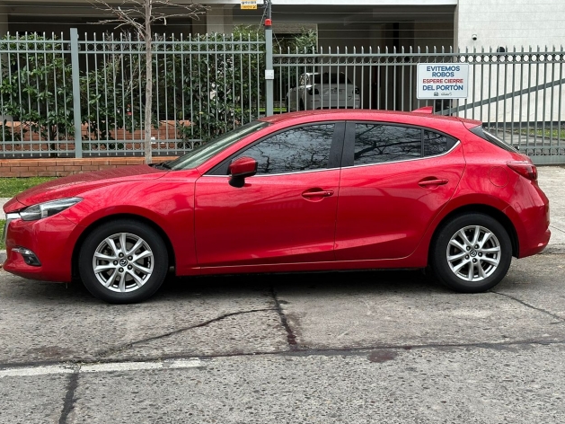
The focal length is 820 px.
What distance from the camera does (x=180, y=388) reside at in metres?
4.65

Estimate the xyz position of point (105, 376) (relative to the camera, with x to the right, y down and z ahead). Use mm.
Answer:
(-1045, 973, 4837)

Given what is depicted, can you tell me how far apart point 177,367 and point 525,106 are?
18.2 meters

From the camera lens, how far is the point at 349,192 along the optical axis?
6556mm

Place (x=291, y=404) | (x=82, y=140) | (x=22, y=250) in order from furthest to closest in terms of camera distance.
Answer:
(x=82, y=140), (x=22, y=250), (x=291, y=404)

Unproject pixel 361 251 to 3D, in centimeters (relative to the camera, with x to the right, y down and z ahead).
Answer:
(64, 32, 662)

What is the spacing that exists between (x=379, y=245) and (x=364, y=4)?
1606 centimetres

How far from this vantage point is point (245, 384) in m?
4.71

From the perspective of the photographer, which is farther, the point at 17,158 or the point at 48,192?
the point at 17,158

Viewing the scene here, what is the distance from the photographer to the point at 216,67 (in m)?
13.6

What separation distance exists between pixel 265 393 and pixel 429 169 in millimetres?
2867

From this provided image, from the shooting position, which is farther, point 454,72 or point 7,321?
point 454,72

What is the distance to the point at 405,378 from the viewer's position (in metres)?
4.81

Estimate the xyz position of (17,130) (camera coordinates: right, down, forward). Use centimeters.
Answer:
(-441, -135, 1356)

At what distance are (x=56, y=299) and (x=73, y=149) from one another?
729 cm

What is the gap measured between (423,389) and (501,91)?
18.0 metres

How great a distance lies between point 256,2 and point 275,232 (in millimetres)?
14742

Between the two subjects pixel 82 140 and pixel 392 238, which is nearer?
pixel 392 238

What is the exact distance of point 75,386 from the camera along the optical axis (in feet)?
15.3

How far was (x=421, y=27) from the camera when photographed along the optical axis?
26439 mm

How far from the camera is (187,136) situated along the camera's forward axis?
545 inches

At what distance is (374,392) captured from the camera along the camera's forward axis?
15.1 feet

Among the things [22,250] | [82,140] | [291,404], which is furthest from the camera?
[82,140]
